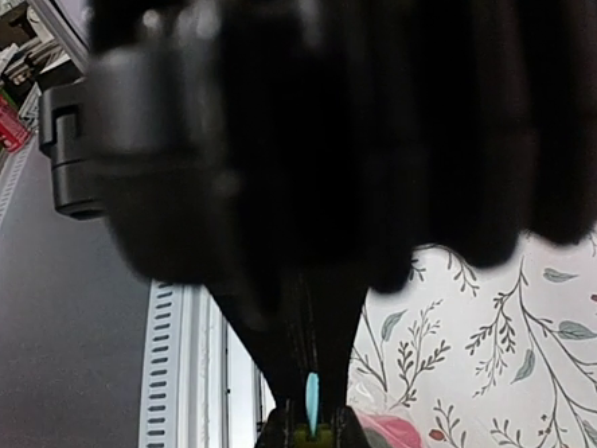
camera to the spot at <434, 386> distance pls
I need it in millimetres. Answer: 295 mm
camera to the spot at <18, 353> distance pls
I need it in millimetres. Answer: 453 mm
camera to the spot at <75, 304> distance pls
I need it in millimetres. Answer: 460 mm
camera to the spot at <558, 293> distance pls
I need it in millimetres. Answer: 294 mm
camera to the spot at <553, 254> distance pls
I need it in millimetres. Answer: 311 mm
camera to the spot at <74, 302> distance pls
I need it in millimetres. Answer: 464 mm
